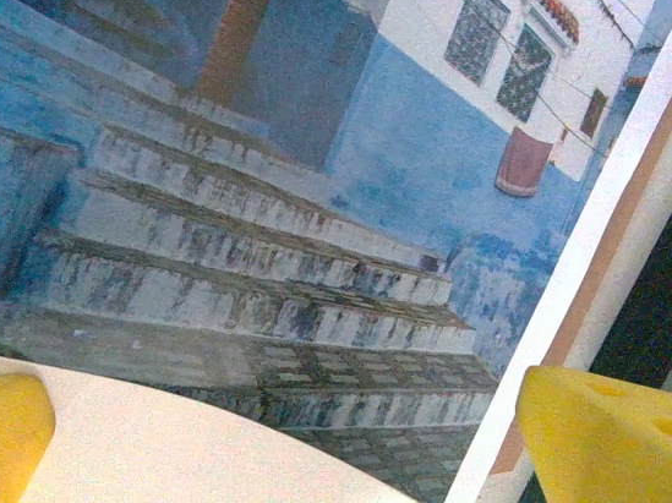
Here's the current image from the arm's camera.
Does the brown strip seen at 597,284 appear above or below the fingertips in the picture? The brown strip seen at 597,284 appears above the fingertips in the picture.
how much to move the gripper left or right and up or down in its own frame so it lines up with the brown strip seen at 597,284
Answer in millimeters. The gripper should go 131 millimeters to the right and 39 millimeters down.
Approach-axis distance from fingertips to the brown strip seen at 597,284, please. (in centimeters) Estimated 9.2 centimeters.
